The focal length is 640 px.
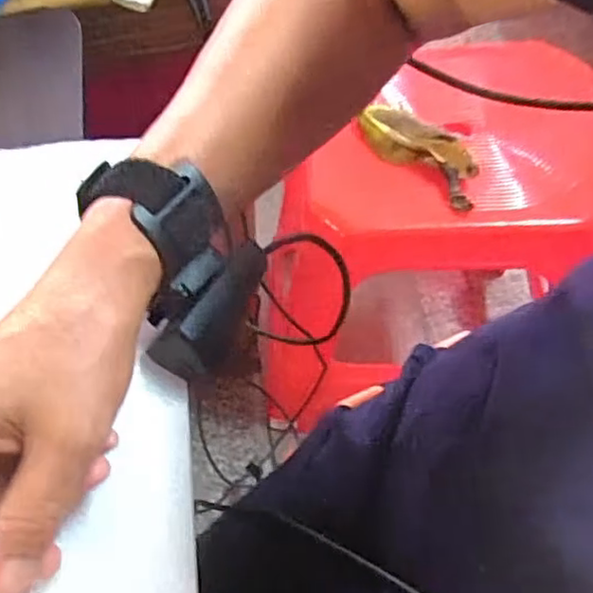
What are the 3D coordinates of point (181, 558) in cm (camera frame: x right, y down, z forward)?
(-4.7, 10.7, 24.7)

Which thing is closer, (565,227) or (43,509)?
(43,509)

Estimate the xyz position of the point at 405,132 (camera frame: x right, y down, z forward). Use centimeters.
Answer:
(10.8, -16.7, 70.8)

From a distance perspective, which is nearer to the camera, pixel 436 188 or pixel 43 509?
pixel 43 509

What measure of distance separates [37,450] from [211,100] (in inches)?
6.33

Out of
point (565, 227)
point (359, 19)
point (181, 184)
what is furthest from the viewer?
point (565, 227)

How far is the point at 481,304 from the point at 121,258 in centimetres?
100.8

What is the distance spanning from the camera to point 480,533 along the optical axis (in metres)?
0.279

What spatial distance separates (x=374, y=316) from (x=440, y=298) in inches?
4.48

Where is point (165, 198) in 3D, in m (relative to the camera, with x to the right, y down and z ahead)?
(-0.052, -0.038, 0.248)

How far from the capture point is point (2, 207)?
1.076ft

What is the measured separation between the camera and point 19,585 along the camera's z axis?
8.05 inches

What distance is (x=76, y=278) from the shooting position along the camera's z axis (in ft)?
0.740

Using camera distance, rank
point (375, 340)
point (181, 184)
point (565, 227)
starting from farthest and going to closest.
point (375, 340) > point (565, 227) > point (181, 184)

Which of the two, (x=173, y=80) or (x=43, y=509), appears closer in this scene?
(x=43, y=509)

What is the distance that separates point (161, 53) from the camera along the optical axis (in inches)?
19.22

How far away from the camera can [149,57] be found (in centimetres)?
48.8

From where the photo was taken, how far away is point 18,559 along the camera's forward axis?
20.3cm

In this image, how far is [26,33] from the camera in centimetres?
44.6

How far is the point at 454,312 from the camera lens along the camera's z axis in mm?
1167

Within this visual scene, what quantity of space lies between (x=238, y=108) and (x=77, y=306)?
0.115 meters

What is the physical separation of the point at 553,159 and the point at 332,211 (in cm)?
22.4

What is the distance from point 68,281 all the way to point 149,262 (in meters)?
0.032
